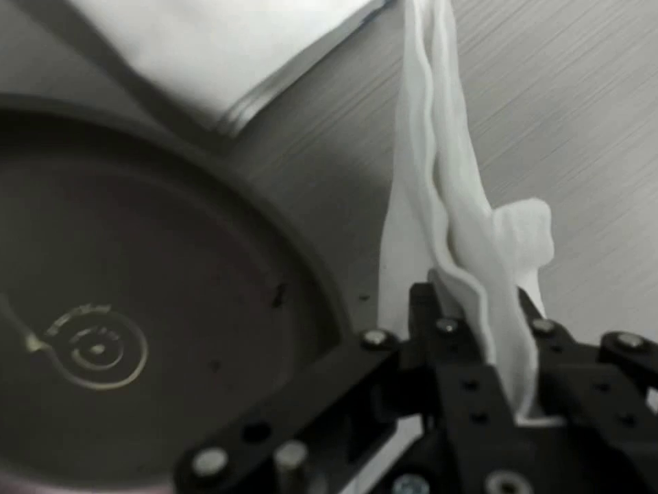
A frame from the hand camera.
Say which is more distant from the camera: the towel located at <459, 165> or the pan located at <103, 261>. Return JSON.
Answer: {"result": "pan"}
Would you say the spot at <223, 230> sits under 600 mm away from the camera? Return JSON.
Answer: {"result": true}
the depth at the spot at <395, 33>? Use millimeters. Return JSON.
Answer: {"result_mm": 272}
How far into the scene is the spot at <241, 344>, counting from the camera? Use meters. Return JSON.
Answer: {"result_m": 0.334}
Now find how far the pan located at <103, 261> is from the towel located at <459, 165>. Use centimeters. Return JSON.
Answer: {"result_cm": 23.5}
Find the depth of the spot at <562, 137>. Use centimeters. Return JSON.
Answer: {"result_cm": 29.8}
